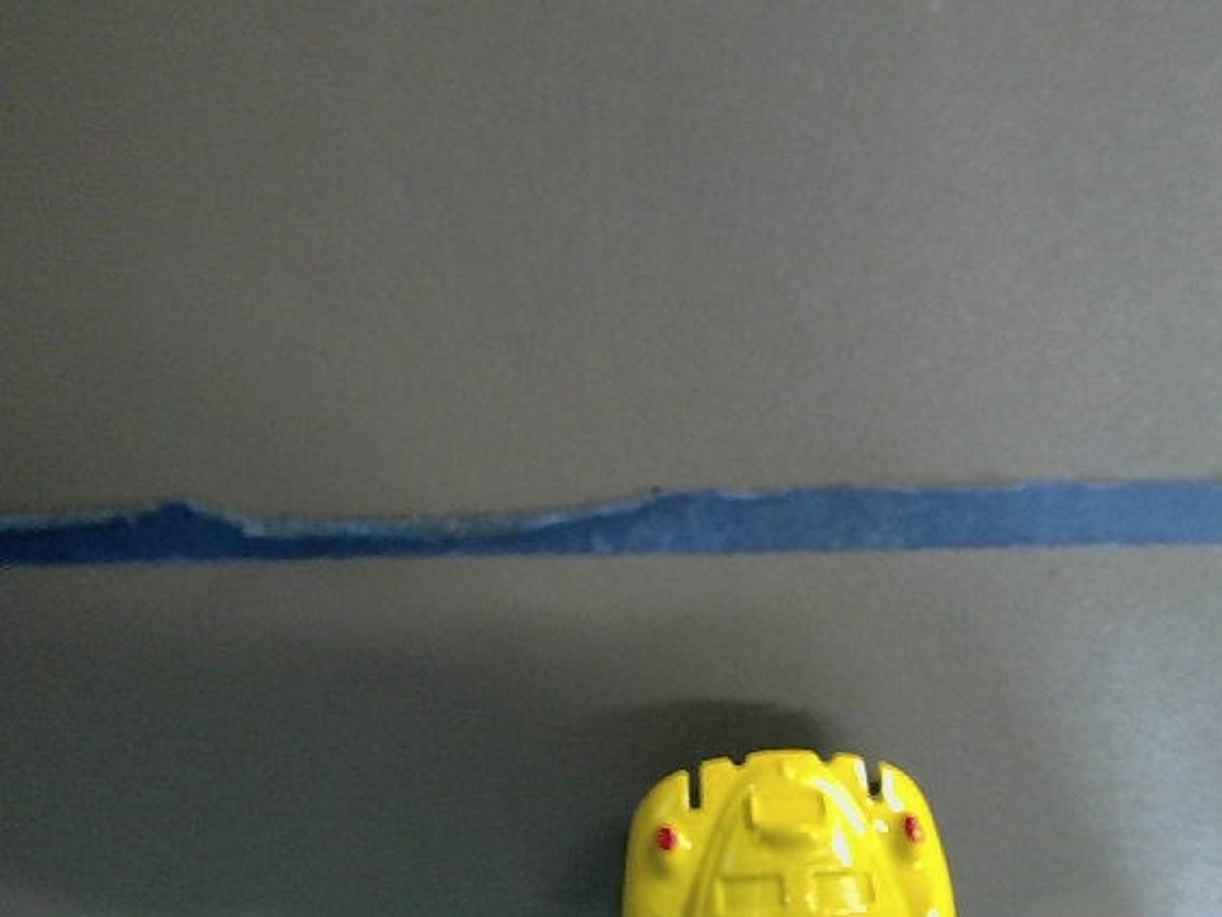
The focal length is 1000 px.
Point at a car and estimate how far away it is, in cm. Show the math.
Pixel: (787, 905)
Endpoints: (625, 895), (952, 895)
Size in the image = 952 - 625 = 327 px
Actual size: about 4.3 cm
Distance = focal length * actual size / size in the image = 1000 * 4.3 / 327 = 13.1 cm
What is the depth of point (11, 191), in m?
0.120
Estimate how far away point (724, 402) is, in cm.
13.5
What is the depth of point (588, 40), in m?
0.118
